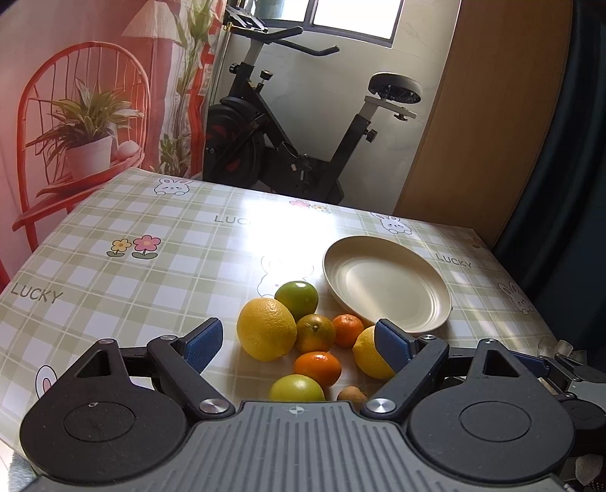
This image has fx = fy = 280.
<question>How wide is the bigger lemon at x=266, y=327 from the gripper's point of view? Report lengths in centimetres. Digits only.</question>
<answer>5.2</answer>
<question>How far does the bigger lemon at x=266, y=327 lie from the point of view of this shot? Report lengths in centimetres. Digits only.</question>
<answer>23.9</answer>
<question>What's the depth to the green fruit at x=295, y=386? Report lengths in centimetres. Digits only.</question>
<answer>20.5</answer>
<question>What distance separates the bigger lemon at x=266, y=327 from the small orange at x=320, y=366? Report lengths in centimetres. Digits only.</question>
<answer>6.0</answer>
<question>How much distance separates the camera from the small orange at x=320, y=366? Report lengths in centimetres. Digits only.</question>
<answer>23.5</answer>
